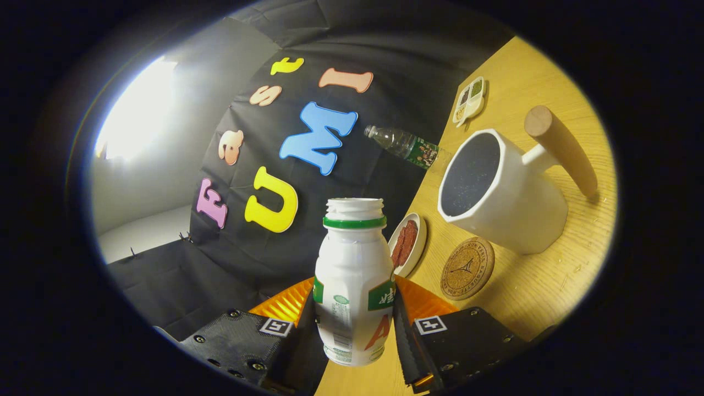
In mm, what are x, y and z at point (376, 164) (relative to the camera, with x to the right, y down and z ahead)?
(76, -192, 720)

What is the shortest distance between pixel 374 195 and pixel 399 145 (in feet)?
1.33

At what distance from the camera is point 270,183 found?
2.616ft

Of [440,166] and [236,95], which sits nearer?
[440,166]

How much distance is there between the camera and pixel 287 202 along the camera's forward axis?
79.5cm

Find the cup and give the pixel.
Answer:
(503, 192)

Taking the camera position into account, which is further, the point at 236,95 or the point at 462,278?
the point at 236,95

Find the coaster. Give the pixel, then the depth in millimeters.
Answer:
(467, 268), 160 millimeters

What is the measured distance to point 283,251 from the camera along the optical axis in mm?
817

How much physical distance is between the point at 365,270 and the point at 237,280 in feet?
3.67

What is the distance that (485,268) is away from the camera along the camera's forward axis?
0.13 metres

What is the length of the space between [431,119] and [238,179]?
1023 millimetres

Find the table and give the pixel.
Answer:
[550,297]

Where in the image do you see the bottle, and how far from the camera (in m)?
(353, 285), 0.088 m

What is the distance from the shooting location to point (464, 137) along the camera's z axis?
1.213 feet

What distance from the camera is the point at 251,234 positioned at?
33.02 inches

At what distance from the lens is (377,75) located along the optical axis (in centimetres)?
63.8

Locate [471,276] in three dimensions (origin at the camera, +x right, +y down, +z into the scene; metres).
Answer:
(0.117, 0.085, 0.145)

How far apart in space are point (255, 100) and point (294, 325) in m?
1.18

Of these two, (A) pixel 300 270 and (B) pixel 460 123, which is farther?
(A) pixel 300 270

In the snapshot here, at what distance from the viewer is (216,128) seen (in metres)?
0.82
